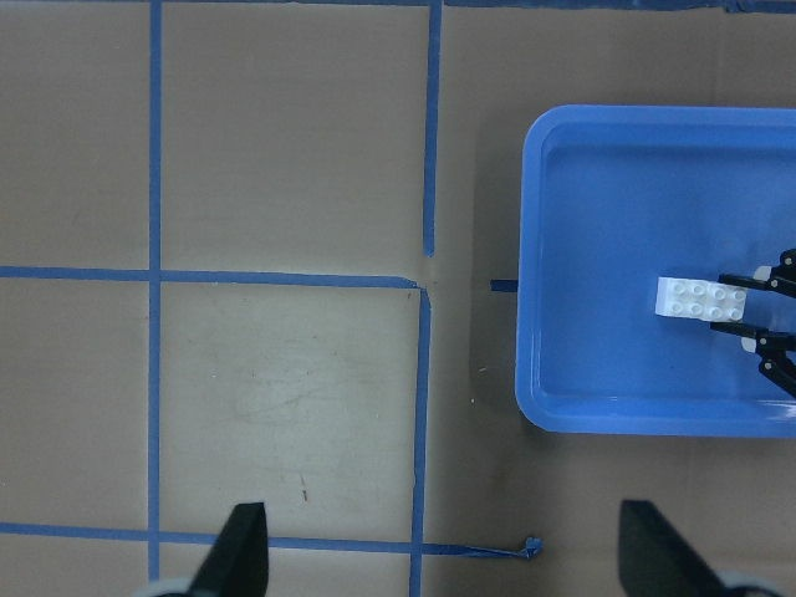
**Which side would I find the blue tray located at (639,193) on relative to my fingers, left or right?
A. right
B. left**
A. right

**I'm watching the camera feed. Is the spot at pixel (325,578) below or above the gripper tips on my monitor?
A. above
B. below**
B. below

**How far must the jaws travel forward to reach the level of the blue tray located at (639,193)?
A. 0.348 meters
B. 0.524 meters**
A. 0.348 meters

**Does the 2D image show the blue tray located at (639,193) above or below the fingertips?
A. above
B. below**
A. above

